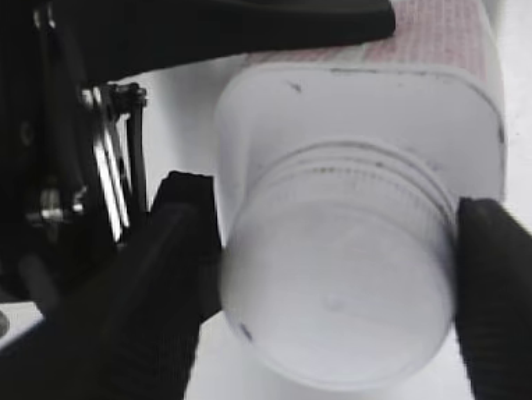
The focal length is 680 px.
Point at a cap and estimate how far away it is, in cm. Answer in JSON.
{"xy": [339, 289], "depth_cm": 9.5}
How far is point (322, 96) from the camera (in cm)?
11.0
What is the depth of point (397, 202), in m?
0.094
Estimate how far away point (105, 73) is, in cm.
12.5
